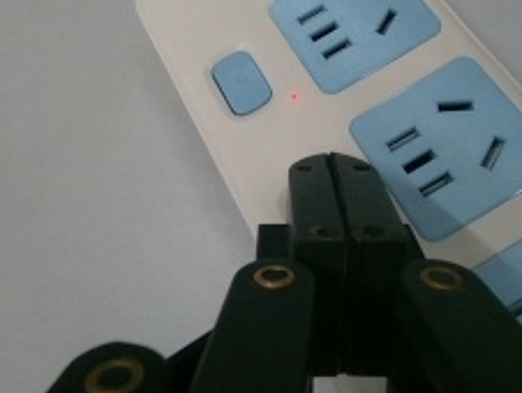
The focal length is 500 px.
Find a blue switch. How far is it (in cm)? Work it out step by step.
Position in the image: (241, 84)
Edge pixels: (223, 94), (260, 71)
Size in pixels = √((260 - 223)² + (94 - 71)²) = 44 px
Actual size ≈ 1.1 cm
Depth = focal length · actual size / size in pixels = 500 · 1.1 / 44 = 12.5 cm
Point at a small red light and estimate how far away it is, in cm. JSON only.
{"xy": [294, 95], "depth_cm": 12.4}
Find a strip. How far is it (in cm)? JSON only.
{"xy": [389, 77], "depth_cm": 12.0}
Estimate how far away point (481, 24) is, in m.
0.153
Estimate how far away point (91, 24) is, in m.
0.184
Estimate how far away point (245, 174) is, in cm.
12.0
